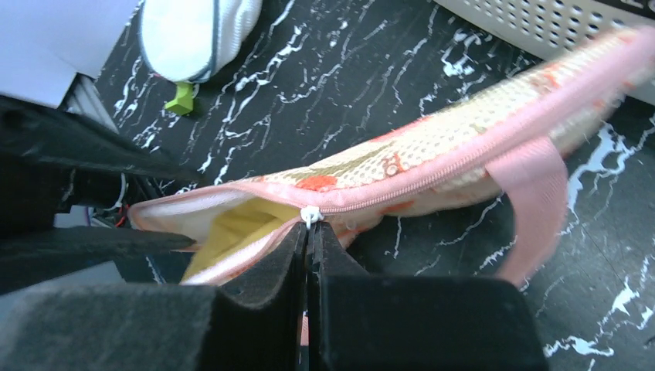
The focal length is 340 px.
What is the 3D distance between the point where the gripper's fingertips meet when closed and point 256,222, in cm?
3.3

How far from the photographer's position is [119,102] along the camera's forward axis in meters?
0.561

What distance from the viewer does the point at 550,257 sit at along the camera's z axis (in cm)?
22.9

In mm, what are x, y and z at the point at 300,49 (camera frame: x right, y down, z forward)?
(-31, -158, 377)

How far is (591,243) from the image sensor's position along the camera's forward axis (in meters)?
0.219

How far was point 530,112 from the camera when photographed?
0.138 m

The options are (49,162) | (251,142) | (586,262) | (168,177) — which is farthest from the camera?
(251,142)

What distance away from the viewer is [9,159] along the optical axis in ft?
0.412

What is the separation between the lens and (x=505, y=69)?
266mm

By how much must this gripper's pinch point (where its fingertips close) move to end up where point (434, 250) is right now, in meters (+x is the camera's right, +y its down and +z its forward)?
(0.094, 0.032, 0.119)

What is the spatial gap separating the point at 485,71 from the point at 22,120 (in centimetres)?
29.5

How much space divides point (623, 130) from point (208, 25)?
1.337 ft

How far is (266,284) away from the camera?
76 millimetres

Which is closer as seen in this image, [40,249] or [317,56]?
[40,249]

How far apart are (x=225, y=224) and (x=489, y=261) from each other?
0.192 meters

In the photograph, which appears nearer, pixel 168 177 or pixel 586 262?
pixel 168 177

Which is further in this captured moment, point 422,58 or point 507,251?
point 422,58

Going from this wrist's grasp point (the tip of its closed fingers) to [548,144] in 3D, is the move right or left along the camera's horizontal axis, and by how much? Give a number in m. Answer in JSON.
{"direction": "right", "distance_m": 0.101}

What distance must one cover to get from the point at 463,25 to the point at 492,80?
2.36 inches

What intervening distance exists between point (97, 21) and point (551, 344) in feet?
2.601

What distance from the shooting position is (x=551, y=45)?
0.723 ft

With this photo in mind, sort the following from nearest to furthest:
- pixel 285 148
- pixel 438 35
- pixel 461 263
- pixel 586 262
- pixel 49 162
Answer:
pixel 49 162, pixel 586 262, pixel 461 263, pixel 438 35, pixel 285 148

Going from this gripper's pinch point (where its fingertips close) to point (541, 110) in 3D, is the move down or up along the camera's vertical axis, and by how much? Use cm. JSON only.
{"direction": "up", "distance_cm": 4.9}

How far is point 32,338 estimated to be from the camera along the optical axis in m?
0.030

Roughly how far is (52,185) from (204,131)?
0.287 meters

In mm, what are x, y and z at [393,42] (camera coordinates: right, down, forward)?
(63, -141, 321)

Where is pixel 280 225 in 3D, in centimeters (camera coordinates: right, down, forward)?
(-2.2, 1.7, 16.0)
